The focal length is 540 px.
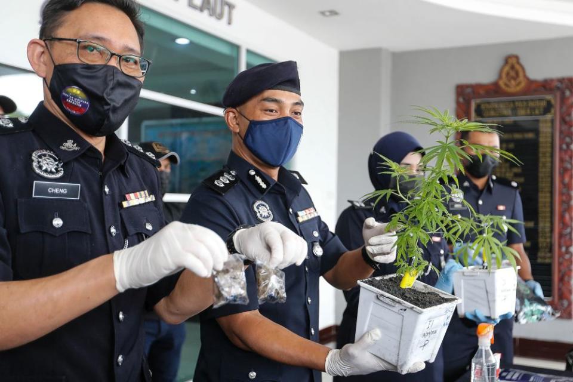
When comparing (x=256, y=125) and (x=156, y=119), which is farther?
(x=156, y=119)

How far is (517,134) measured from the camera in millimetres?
5719

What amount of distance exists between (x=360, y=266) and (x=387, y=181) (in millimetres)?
873

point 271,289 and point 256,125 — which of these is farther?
point 256,125

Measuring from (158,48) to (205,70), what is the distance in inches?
22.0

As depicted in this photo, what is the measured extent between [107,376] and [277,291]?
447 mm

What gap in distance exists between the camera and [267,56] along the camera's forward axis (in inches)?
199

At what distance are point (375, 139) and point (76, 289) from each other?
208 inches

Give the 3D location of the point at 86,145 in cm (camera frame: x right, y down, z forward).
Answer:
(-46, -10, 125)

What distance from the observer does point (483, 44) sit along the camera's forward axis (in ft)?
19.2

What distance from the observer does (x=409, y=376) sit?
2.05 m

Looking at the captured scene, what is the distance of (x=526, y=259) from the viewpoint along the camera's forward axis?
348 cm

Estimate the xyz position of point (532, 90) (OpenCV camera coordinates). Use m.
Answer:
(2.55, -1.04, 5.60)

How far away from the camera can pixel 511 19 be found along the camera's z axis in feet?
16.7

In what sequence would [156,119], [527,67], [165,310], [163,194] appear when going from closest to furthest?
[165,310] → [163,194] → [156,119] → [527,67]

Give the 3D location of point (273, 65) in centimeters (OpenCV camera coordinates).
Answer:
(-4, -41, 177)

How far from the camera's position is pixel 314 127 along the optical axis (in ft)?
18.9

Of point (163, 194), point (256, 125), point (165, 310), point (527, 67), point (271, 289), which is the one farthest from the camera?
point (527, 67)

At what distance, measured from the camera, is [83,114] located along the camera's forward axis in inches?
48.3

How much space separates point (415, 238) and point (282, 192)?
0.59 meters

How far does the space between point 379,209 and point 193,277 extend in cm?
132

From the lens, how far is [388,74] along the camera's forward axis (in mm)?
6262

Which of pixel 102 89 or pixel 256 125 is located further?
pixel 256 125
